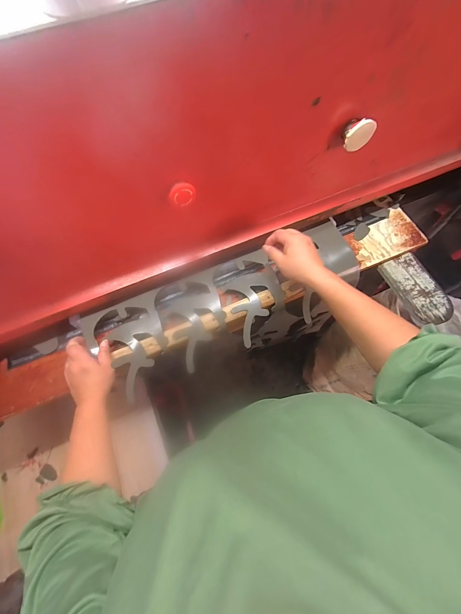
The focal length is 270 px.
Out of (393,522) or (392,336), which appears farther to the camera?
(392,336)

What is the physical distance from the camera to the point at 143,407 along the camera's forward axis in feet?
2.451

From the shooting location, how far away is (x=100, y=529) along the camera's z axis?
302 millimetres

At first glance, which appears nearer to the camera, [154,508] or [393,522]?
[393,522]

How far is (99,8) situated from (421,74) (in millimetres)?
452

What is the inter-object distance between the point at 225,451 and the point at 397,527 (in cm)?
15.5

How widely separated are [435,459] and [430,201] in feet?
2.588

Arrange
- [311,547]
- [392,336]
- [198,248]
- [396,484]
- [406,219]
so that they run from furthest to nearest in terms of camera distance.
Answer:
[406,219]
[198,248]
[392,336]
[396,484]
[311,547]

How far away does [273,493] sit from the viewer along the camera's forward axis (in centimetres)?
22.2

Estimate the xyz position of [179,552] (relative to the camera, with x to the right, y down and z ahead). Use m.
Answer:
(-0.040, 0.192, 0.210)

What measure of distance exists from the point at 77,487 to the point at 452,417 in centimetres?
41.8

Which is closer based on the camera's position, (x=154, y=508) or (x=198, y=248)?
(x=154, y=508)

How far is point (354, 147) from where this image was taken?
433 millimetres

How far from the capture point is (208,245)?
1.804 feet

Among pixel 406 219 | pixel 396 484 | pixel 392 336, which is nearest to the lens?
pixel 396 484

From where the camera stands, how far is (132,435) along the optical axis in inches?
27.93

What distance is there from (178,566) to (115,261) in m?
0.439

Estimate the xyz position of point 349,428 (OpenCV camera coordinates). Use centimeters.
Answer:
(11.5, 11.8, 26.1)

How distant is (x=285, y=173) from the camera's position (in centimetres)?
48.1

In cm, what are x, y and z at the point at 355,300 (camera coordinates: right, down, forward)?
(18.7, -1.0, 40.3)

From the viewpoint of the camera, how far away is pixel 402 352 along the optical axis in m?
0.349

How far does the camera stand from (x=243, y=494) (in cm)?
23.2

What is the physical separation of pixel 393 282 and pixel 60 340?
727mm
